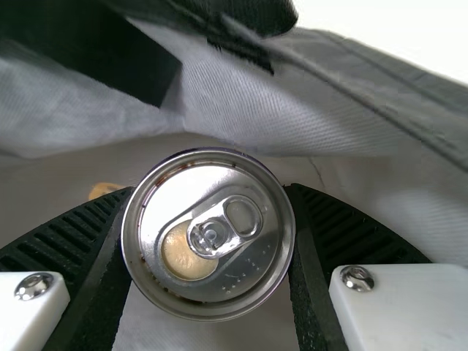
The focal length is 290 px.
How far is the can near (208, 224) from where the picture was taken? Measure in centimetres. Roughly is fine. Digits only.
9
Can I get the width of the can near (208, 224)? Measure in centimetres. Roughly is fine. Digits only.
5
